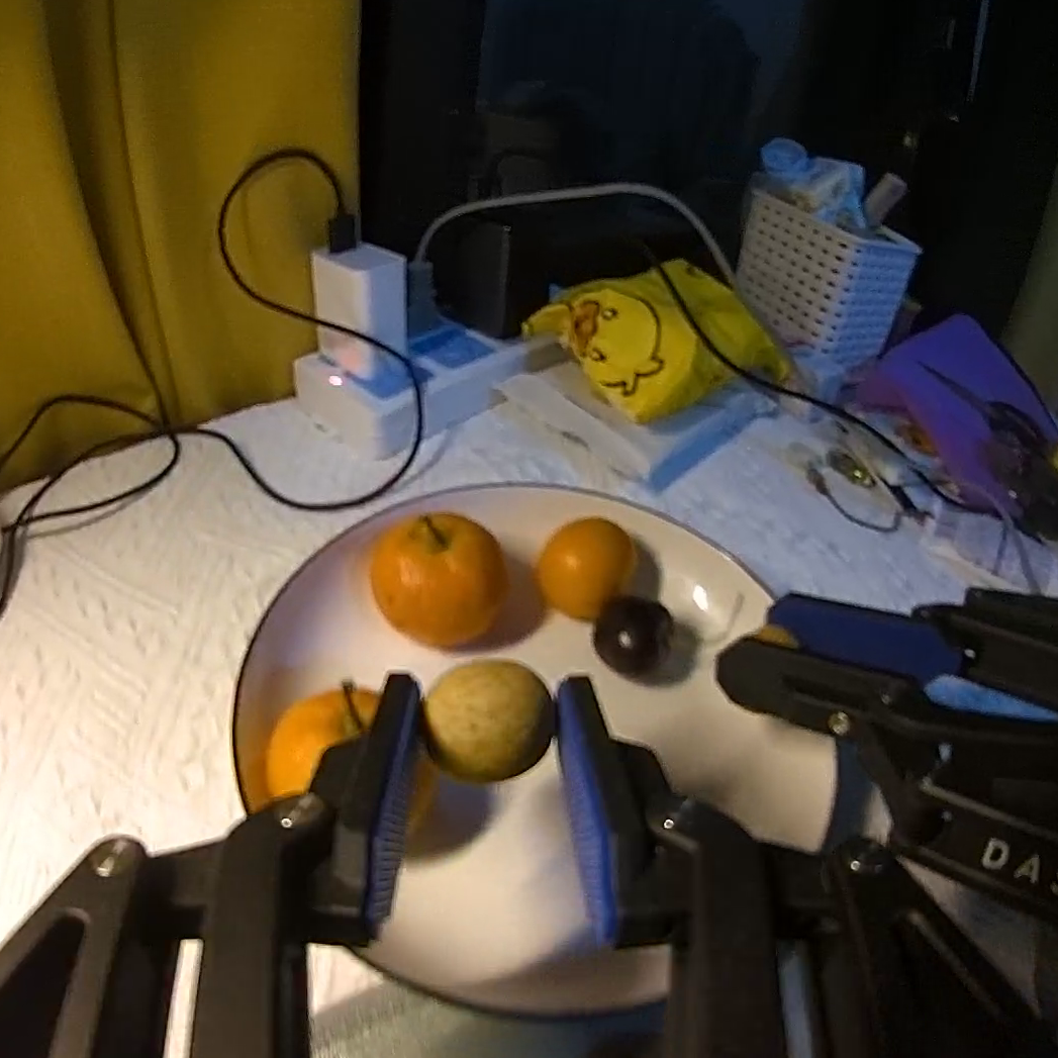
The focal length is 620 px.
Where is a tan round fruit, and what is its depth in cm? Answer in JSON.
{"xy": [489, 720], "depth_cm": 10.8}
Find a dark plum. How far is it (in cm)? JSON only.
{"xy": [636, 635], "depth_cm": 18.9}
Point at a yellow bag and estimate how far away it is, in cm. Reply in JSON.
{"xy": [651, 345], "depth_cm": 27.3}
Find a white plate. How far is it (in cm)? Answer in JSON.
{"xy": [701, 547], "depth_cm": 21.8}
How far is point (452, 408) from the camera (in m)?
0.30
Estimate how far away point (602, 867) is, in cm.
7.3
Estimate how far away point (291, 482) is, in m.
0.27
